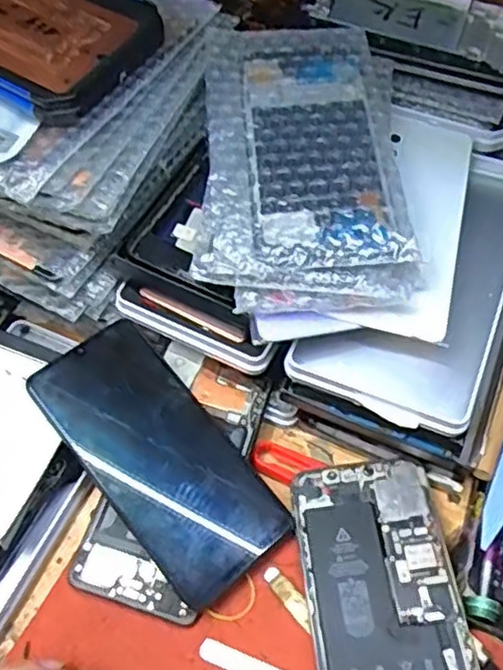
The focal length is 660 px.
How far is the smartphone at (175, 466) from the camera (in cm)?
36.4
